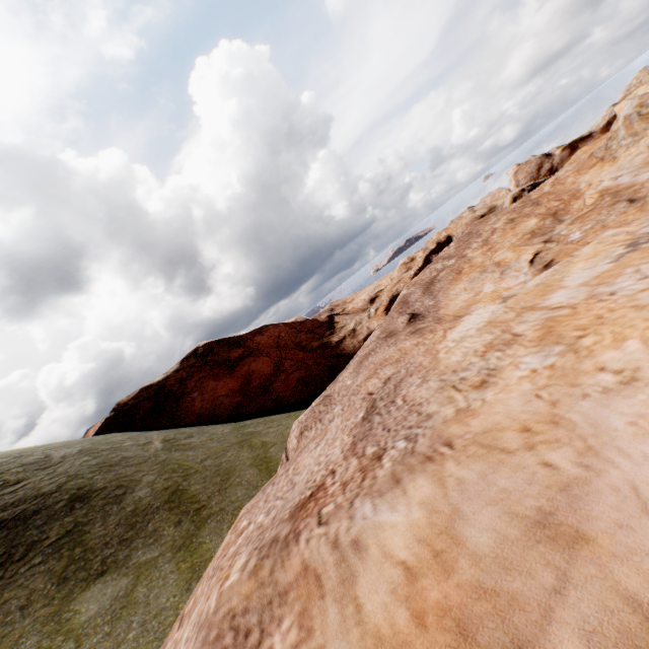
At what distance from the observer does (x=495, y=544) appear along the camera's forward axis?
3.75 m

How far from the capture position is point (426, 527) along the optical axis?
4.39 meters

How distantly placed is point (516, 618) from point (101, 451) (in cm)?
1922

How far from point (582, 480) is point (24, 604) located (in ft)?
45.4

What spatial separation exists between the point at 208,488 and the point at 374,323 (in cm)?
2312

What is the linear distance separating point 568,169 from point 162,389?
33680mm

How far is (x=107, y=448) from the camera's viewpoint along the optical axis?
16953 mm

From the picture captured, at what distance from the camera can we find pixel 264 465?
12.9 metres

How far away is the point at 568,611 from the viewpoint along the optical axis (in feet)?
9.71

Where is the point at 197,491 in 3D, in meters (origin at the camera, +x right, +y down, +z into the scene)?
(-4.76, 6.23, 12.12)

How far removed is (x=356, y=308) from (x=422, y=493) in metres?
37.7

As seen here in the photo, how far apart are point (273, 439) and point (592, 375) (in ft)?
43.4

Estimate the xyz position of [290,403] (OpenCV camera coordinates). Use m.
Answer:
(-2.76, 6.38, 26.33)

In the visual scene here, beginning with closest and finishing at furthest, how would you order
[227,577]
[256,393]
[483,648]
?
1. [483,648]
2. [227,577]
3. [256,393]

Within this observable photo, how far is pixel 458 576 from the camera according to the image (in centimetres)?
363

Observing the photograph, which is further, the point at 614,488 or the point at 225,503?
the point at 225,503

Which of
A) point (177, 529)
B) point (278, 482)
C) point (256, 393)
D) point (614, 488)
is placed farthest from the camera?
point (256, 393)

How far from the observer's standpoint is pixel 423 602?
357 centimetres

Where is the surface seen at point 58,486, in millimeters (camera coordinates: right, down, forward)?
(-10991, 6678, 13398)

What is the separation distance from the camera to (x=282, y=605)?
430 centimetres

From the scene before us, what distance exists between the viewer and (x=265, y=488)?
9102 mm

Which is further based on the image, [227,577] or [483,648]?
[227,577]

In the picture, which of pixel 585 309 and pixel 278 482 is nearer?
pixel 585 309
